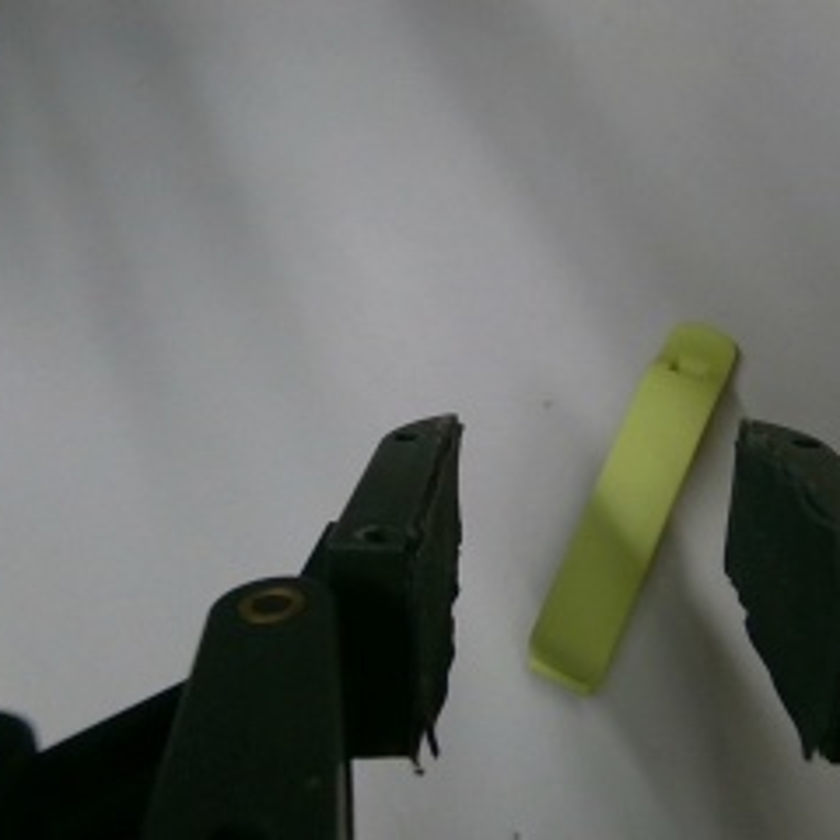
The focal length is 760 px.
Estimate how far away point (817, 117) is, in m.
0.155
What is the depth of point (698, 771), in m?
0.120
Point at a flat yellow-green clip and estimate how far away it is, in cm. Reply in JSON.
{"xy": [635, 509], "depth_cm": 12.4}
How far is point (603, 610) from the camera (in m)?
0.121
